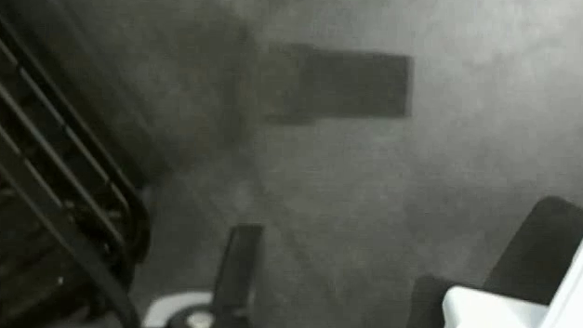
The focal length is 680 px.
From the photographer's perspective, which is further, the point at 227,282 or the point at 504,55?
the point at 504,55

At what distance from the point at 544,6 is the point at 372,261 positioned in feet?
0.463

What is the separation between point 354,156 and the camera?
12.43 inches

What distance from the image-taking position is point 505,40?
0.298 meters

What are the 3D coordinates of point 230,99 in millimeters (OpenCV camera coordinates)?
(-27, -29, 311)

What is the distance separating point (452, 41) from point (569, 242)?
115 mm

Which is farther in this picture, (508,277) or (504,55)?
(508,277)

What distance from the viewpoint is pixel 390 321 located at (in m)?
0.340

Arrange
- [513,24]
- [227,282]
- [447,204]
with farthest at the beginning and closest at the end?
[447,204] > [513,24] > [227,282]

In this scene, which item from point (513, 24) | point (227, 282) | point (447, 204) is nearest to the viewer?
point (227, 282)

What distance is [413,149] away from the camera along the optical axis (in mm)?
314

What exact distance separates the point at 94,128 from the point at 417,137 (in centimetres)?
14.8

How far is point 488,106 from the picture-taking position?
306 millimetres

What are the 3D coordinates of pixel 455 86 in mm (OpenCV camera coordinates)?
(74, -35, 305)

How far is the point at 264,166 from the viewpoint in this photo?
0.319 metres

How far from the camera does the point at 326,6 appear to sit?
11.71 inches

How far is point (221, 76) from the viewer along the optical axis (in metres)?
0.308

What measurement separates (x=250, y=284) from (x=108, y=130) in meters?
0.207

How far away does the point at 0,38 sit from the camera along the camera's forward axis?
0.267 metres

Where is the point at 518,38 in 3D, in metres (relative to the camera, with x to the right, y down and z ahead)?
(0.100, -0.055, 0.297)

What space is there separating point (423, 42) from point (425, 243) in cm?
9.7

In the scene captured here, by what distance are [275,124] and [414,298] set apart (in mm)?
111

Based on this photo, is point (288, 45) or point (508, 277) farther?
point (508, 277)
